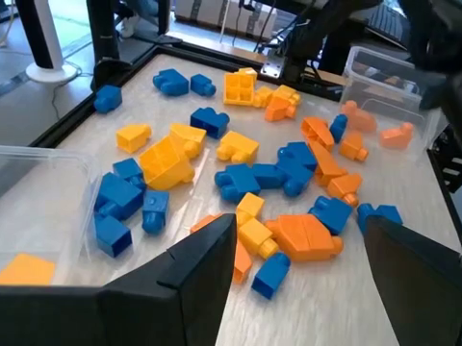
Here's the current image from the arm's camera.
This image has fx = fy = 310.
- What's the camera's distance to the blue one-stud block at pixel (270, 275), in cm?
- The blue one-stud block at pixel (270, 275) has a depth from the camera of 40 centimetres.
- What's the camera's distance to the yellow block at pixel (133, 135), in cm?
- The yellow block at pixel (133, 135) has a depth from the camera of 53 centimetres.
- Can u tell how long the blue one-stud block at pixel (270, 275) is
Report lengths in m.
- Along its longest axis, the blue one-stud block at pixel (270, 275) measures 0.06 metres.
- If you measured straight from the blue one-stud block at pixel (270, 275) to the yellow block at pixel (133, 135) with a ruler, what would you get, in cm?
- The segment joining the blue one-stud block at pixel (270, 275) and the yellow block at pixel (133, 135) has a length of 33 centimetres.
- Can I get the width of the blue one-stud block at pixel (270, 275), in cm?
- The physical width of the blue one-stud block at pixel (270, 275) comes out to 3 centimetres.
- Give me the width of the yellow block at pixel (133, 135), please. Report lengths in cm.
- The true width of the yellow block at pixel (133, 135) is 4 centimetres.
